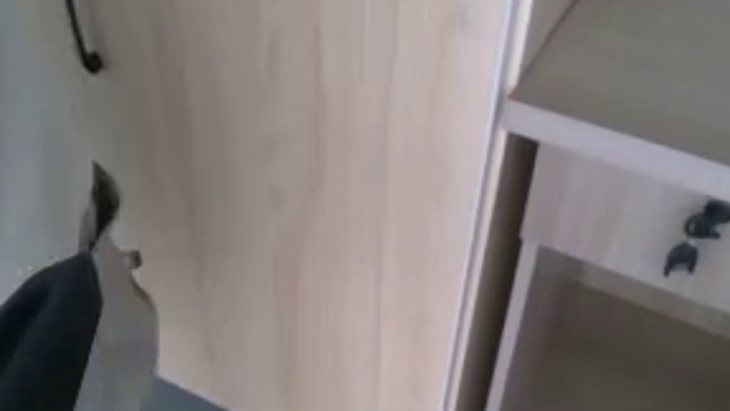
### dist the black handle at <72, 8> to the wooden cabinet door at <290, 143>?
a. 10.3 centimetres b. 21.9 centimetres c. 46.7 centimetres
b

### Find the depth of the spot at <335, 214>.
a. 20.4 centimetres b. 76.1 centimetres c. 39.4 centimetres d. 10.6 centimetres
b

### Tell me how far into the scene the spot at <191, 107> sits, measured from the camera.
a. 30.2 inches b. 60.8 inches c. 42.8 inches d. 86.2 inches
a

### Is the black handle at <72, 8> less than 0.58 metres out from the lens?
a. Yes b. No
b

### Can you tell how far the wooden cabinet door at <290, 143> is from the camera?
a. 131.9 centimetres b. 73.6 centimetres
b

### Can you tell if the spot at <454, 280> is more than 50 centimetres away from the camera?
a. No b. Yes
b

